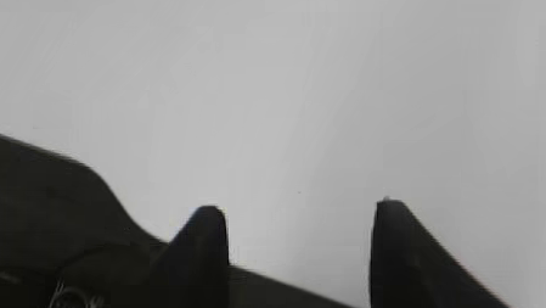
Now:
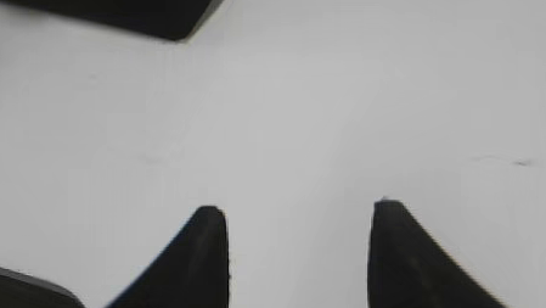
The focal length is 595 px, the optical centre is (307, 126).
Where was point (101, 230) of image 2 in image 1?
[121, 109]
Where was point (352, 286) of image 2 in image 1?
[381, 179]
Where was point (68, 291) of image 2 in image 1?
[91, 171]
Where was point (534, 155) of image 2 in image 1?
out of view
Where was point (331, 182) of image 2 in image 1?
[365, 65]
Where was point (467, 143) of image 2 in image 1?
[523, 24]
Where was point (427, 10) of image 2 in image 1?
out of view
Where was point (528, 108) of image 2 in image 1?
out of view
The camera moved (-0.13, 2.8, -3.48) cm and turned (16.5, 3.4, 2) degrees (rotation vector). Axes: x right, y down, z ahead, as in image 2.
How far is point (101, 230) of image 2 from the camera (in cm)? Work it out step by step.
Match in image 1: (121, 109)
Lens distortion: small
Corrected for the turn = (121, 109) rotated by (-16.5, -3.4, -2) degrees = (76, 293)
Parallax in y = 293 − 230 = 63 px
Pixels from centre = 293 − 126 = 167 px
Depth = (focal length × move down − pixels from centre × move ahead) / parallax = (595 × 2.8 − 167 × (-3.48)) / 63 = (1666 − (-581.16)) / 63 = 2247.16 / 63 = 35.7 cm
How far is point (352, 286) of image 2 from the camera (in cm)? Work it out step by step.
Match in image 1: (381, 179)
Lens distortion: small
Corrected for the turn = (381, 179) rotated by (-16.5, -3.4, -2) degrees = (354, 358)
Parallax in y = 358 − 286 = 72 px
Pixels from centre = 358 − 126 = 232 px
Depth = (focal length × move down − pixels from centre × move ahead) / parallax = (595 × 2.8 − 232 × (-3.48)) / 72 = (1666 − (-807.36)) / 72 = 2473.36 / 72 = 34.4 cm
